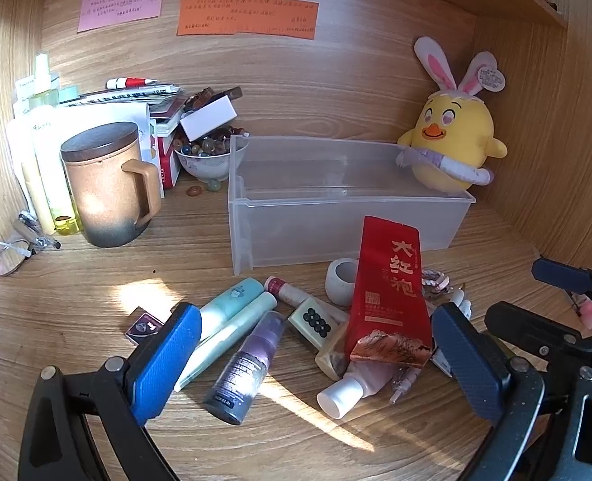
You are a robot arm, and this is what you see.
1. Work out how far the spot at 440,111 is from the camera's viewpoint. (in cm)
It's 35.9 centimeters away.
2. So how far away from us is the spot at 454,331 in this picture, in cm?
Roughly 8.4 centimeters from the viewpoint.
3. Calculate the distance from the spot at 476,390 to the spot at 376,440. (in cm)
About 11.2 centimeters, straight-line.
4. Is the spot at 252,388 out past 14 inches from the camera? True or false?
False.
